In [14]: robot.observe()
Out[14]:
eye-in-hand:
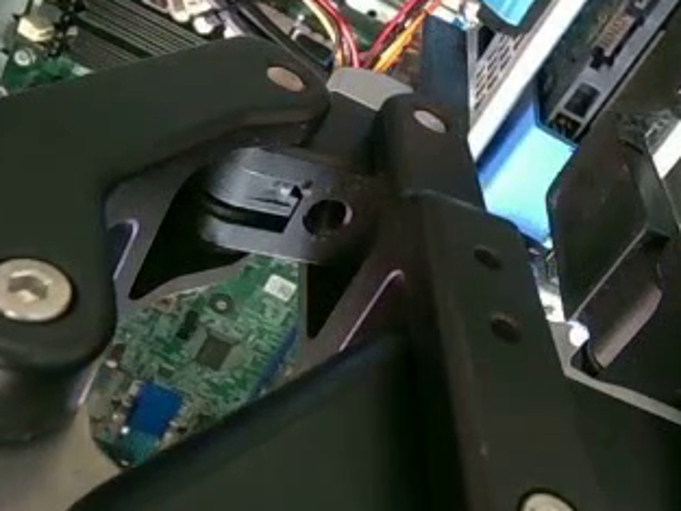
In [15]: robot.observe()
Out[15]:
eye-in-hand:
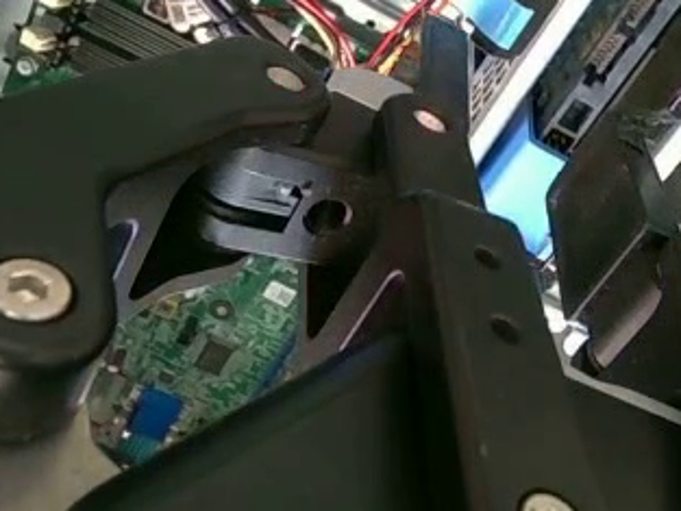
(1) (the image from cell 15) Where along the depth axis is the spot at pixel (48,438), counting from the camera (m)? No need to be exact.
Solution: Roughly 0.07 meters from the viewpoint.
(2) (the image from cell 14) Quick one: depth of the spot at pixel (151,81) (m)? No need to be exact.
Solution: Roughly 0.10 meters.
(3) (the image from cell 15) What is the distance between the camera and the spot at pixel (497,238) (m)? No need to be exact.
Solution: The camera is 0.09 meters from the spot at pixel (497,238).
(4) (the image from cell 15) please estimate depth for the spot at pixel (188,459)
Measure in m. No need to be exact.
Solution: Approximately 0.07 meters.
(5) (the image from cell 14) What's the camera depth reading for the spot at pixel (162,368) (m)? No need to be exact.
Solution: Close to 0.45 meters.
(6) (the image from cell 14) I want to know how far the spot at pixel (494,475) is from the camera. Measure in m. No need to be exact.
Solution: Roughly 0.07 meters from the viewpoint.
